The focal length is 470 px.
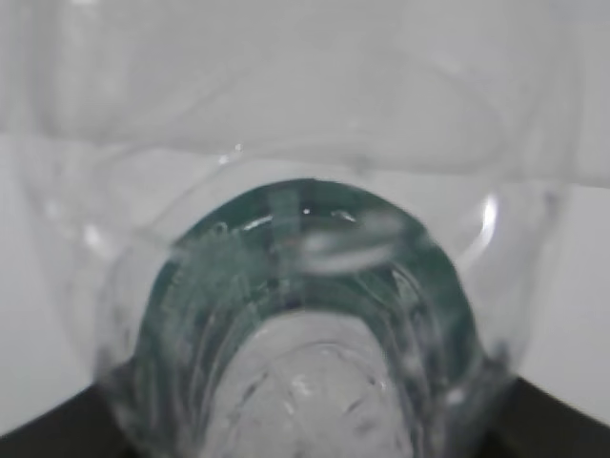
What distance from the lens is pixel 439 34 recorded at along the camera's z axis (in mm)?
345

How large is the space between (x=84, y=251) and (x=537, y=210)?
31.9 cm

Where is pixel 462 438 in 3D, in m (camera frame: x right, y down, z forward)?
(0.024, 0.035, 0.072)

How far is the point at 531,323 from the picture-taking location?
27.1 cm

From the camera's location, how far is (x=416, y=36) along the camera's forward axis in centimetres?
34.5

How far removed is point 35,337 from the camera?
244mm

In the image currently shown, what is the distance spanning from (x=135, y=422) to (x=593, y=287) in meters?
0.30

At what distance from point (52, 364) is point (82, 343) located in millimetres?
16

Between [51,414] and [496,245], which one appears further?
[496,245]

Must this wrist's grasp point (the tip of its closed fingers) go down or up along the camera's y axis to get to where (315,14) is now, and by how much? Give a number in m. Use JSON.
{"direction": "up", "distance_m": 0.166}

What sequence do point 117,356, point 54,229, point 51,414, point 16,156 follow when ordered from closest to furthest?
1. point 51,414
2. point 117,356
3. point 54,229
4. point 16,156

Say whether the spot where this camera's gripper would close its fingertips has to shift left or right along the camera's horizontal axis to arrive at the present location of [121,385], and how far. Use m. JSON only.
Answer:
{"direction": "left", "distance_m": 0.031}

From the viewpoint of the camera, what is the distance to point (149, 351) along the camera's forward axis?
3.58 inches

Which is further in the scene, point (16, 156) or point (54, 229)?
point (16, 156)

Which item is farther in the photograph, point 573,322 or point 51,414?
point 573,322

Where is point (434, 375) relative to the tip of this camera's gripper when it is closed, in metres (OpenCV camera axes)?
(0.025, 0.006, -0.032)

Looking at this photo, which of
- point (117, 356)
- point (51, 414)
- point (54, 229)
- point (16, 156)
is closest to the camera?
point (51, 414)

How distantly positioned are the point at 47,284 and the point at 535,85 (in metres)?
0.37

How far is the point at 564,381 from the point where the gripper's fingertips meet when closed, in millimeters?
189

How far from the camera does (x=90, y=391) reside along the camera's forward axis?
77 mm

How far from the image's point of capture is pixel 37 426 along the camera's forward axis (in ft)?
0.22

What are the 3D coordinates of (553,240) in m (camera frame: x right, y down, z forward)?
(0.172, 0.020, 0.329)

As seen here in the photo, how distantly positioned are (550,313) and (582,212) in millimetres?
119

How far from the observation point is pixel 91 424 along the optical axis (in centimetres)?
6.7

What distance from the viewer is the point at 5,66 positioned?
0.37 metres

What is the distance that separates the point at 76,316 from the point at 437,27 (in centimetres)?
30.4

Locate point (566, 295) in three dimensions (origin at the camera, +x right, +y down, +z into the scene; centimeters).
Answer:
(15.9, 5.1, 28.8)
